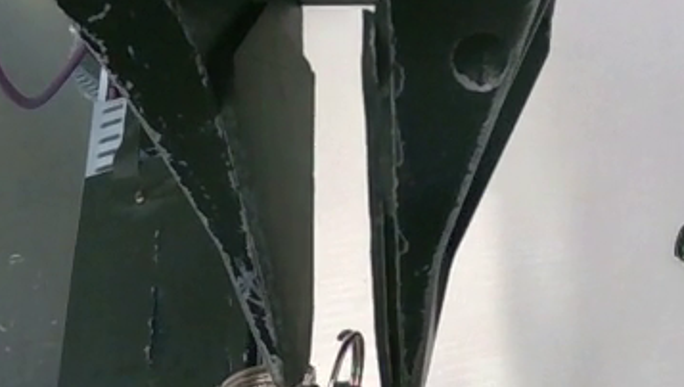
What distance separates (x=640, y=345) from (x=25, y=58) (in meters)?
0.48

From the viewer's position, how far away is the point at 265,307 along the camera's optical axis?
0.15 m

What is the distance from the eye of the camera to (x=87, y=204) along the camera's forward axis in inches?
20.81

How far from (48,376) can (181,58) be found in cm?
41.3

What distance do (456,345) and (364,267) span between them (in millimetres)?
68

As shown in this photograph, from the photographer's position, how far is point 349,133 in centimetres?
46.8

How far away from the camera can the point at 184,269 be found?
472mm

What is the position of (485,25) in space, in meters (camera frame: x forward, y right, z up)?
(0.105, 0.018, 0.020)

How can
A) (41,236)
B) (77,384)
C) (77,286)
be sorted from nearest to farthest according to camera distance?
(77,384) < (77,286) < (41,236)

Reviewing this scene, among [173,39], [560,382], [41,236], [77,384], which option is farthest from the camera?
[41,236]

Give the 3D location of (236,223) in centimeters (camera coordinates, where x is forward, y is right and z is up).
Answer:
(13.9, -1.8, -0.5)

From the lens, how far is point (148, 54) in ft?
0.39

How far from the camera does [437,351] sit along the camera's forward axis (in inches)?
15.22

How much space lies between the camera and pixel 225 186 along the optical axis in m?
0.14

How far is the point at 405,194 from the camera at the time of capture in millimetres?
126

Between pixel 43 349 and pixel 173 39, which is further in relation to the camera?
pixel 43 349

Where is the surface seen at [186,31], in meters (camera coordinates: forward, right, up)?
(0.115, -0.021, 0.021)

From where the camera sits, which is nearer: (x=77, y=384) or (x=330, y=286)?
(x=330, y=286)

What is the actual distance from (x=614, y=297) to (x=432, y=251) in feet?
0.84

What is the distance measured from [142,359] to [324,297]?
11.4cm

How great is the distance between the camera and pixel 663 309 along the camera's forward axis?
13.87 inches

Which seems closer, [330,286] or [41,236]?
[330,286]

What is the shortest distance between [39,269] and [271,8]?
0.42m
